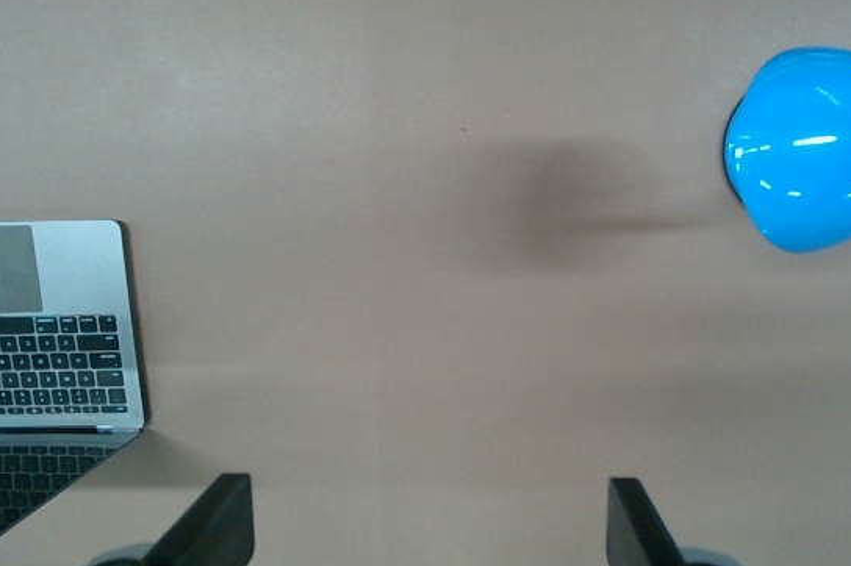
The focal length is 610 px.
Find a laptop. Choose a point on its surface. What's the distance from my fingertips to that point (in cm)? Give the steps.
Where the fingertips would meet: at (436, 490), depth ≈ 16.4 cm
Laptop: at (60, 401), depth ≈ 60.0 cm
Ahead = object depth - fingertip depth = 60.0 - 16.4 = 43.6 cm
Right of the fingertips ≈ -40.5 cm
Down from the fingertips ≈ 7.2 cm
Distance = √(ahead² + right² + down²) = √(43.6² + (-40.5)² + 7.2²) = 59.9 cm
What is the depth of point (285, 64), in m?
0.552
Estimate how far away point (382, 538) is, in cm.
63.0
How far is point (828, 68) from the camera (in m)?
0.321
